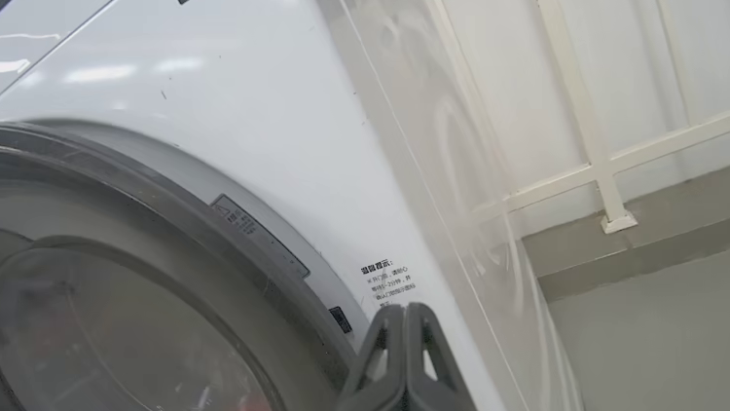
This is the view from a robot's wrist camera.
The point at x=270, y=237 is how far from the white railing seen at x=597, y=172?
A. 3.75 m
B. 1.87 m
C. 0.93 m
D. 0.46 m
C. 0.93 m

The point at x=185, y=114 and the point at x=533, y=243: distance?
A. 10.79 m
B. 4.92 m
C. 1.02 m
D. 2.24 m
C. 1.02 m

What's nearer the camera in this picture, the point at x=313, y=64 or the white railing seen at x=597, y=172?
A. the white railing seen at x=597, y=172
B. the point at x=313, y=64
B. the point at x=313, y=64

Estimate the distance between the camera and the point at x=270, y=237.
A. 0.67 m
B. 1.45 m
C. 0.31 m
D. 3.14 m
C. 0.31 m

Depth of the point at x=665, y=178 from the viewer?
A. 0.16 m
B. 0.58 m
C. 0.31 m
D. 1.11 m
D. 1.11 m

Looking at this photo, is the point at x=154, y=404 farther from the camera than the point at x=533, y=243?
A. No
B. Yes
A. No

How far into the scene is the point at x=185, y=114, counting from the camera?
A. 0.65 m
B. 0.30 m
C. 3.02 m
D. 1.40 m
B. 0.30 m

